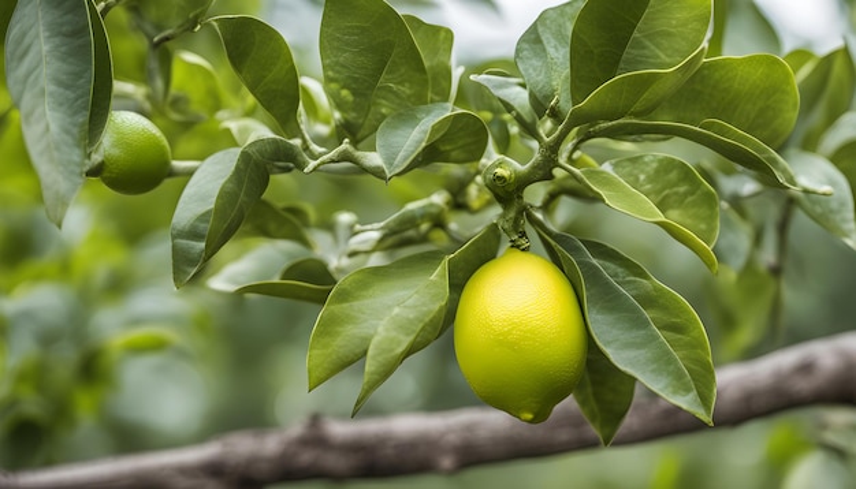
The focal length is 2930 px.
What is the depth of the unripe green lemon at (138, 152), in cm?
119.2
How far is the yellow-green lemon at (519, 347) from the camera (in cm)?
113.3
